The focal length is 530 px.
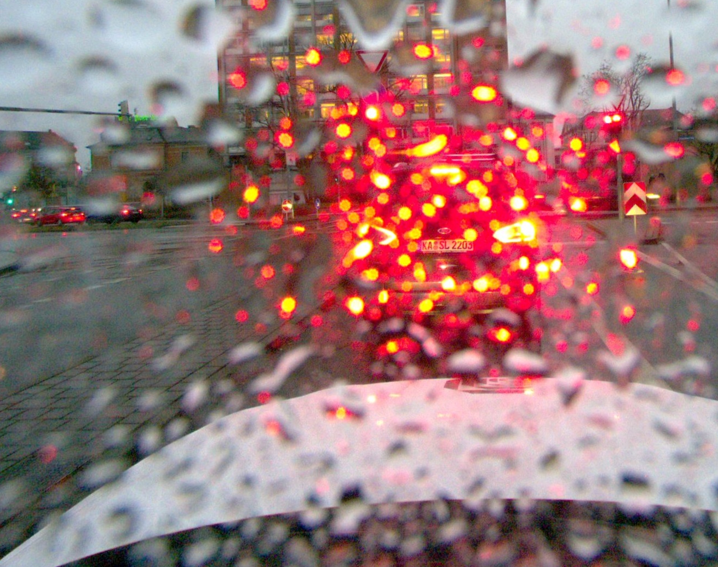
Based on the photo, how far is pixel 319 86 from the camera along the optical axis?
1240 cm

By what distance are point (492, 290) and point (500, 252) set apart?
1.16ft

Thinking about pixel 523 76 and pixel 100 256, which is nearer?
pixel 523 76

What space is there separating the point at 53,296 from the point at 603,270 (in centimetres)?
1039

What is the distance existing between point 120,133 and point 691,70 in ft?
191

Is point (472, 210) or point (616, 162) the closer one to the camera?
point (472, 210)

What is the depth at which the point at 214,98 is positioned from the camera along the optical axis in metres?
80.6

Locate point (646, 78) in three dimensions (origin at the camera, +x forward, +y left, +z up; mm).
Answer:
(12885, -8007, 5515)

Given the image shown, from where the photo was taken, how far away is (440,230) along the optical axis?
4.80 metres

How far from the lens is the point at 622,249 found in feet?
37.4

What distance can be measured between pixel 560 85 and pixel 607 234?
17.0 ft

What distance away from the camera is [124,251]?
198ft

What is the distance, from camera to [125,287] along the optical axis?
198 ft

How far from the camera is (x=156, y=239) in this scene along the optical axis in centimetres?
6100

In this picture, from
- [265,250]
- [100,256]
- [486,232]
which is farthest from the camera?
[100,256]

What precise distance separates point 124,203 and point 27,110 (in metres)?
37.0

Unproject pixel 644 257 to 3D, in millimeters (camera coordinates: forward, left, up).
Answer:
(9052, -5263, 360)

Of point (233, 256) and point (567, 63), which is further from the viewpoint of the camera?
point (233, 256)

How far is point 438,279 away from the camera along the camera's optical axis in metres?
4.78

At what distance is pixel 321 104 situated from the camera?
12.5m

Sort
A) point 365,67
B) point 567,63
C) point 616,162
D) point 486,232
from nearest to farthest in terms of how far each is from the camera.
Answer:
point 486,232
point 616,162
point 365,67
point 567,63

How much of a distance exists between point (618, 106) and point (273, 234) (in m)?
20.6

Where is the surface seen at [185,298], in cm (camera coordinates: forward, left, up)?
(820, 225, -13)
